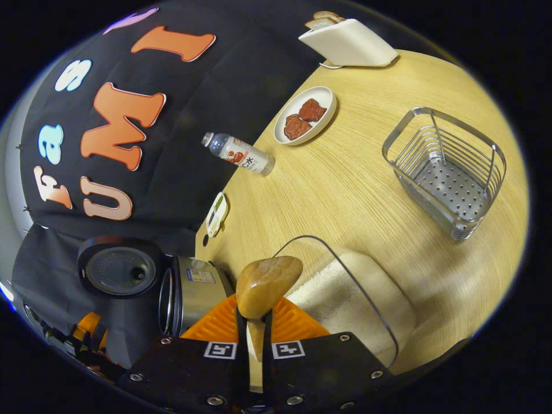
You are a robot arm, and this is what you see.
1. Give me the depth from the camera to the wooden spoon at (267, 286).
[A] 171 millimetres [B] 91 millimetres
[B]
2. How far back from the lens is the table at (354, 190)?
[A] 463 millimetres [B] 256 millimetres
[B]
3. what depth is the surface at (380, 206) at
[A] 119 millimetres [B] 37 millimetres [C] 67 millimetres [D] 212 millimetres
[D]
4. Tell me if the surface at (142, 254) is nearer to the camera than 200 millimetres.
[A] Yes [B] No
[B]
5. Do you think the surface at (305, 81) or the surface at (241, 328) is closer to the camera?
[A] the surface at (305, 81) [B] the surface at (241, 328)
[B]
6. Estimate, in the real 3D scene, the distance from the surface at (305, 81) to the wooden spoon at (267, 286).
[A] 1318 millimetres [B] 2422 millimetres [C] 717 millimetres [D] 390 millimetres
[C]
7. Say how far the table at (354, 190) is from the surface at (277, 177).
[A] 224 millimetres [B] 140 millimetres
[A]
